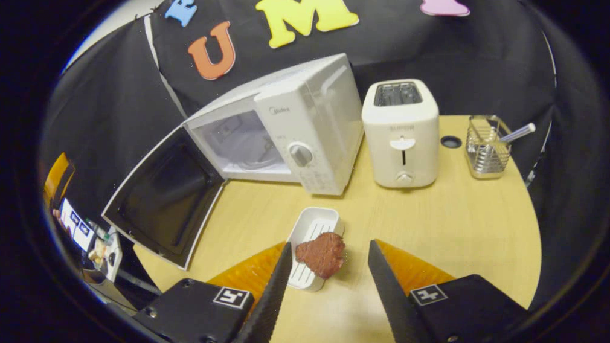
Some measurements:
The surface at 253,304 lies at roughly 6.6 centimeters from the camera.
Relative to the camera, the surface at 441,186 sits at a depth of 29.9 centimeters.
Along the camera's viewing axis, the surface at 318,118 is 27.5 centimeters out.
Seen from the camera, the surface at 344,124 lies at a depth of 36.0 centimeters.
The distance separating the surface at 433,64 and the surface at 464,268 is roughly 60.3 centimeters.
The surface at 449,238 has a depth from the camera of 22.0 centimeters.
